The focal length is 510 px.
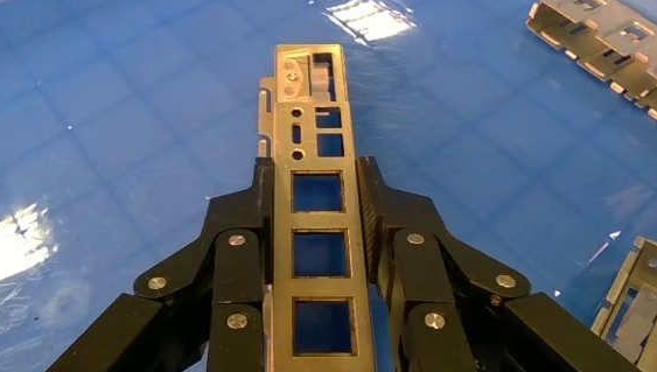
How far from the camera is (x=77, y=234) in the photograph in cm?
17.7

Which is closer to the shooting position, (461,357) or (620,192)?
(461,357)

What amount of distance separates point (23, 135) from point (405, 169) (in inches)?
6.16

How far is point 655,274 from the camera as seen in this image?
0.554 feet

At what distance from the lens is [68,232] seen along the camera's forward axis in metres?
0.177

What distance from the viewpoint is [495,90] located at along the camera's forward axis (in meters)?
0.232

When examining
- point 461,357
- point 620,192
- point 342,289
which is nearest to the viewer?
point 461,357

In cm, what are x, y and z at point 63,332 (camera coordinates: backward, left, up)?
(-15.8, 8.6, -4.8)

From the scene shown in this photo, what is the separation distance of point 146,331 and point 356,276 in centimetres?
6.7

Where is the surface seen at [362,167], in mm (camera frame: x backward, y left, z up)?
(-161, -10, 6)

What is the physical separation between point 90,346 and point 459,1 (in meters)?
0.242

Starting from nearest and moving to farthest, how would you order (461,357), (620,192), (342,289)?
(461,357) < (342,289) < (620,192)

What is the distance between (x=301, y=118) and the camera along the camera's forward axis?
0.178 meters

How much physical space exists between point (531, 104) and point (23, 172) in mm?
214

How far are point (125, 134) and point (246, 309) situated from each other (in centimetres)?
13.4

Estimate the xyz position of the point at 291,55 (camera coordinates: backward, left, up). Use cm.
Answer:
(-19.5, 1.5, 5.1)

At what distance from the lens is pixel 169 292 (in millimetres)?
103

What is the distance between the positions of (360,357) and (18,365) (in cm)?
10.7

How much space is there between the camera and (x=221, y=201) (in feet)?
0.457

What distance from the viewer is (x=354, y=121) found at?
0.711ft

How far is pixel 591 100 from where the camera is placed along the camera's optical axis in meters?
0.232

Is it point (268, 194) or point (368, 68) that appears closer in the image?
point (268, 194)

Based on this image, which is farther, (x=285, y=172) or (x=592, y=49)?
(x=592, y=49)
